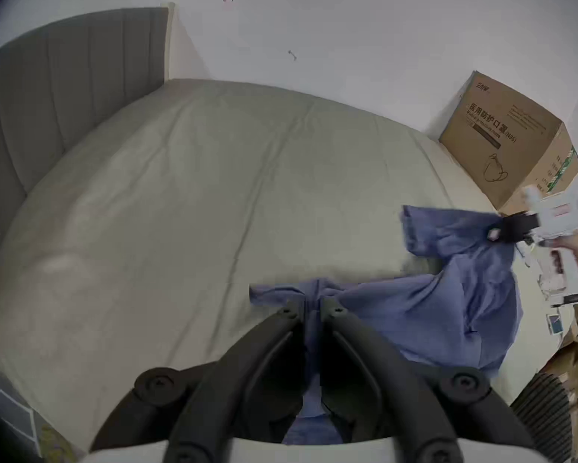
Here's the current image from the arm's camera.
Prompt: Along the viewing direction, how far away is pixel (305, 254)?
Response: approximately 11.8 in

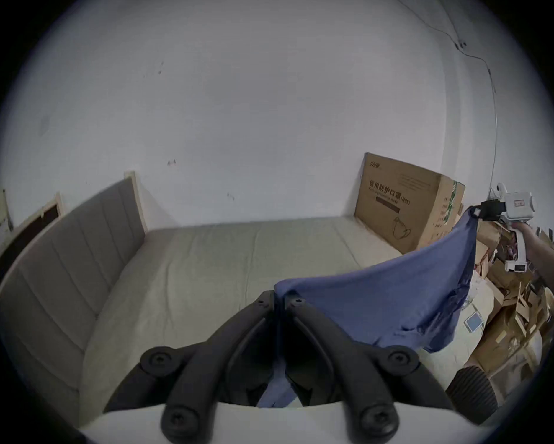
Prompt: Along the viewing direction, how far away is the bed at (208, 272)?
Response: approximately 24.7 in

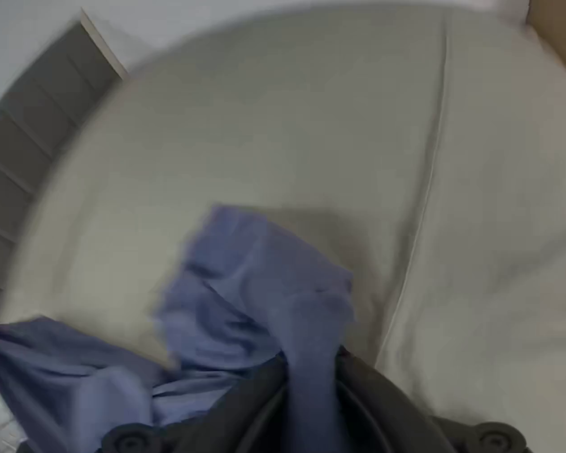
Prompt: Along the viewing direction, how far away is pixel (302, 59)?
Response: approximately 15.5 in

